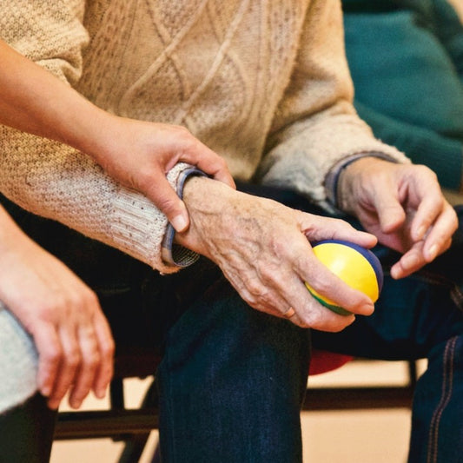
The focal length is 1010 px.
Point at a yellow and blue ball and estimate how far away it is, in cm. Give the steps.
Pixel: (349, 269)
Endpoints: (315, 244), (379, 293)
Span in pixels = √((379 − 315)² + (293 − 244)²) = 81 px
True span ≈ 6.7 cm
Depth = focal length × true span / span in pixels = 1010 × 6.7 / 81 = 83.5 cm
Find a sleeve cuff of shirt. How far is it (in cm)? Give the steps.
Pixel: (168, 241)
Endpoints: (175, 264), (188, 168)
Span in pixels = √((188 − 175)² + (264 − 168)²) = 97 px
True span ≈ 8.7 cm
Depth = focal length × true span / span in pixels = 1010 × 8.7 / 97 = 90.6 cm
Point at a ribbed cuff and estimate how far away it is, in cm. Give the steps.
Pixel: (340, 168)
Endpoints: (325, 190), (375, 151)
Span in pixels = √((375 − 325)² + (190 − 151)²) = 63 px
True span ≈ 6.8 cm
Depth = focal length × true span / span in pixels = 1010 × 6.8 / 63 = 109.0 cm
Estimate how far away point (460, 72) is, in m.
1.494
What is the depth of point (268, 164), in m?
1.147
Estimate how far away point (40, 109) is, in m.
0.868
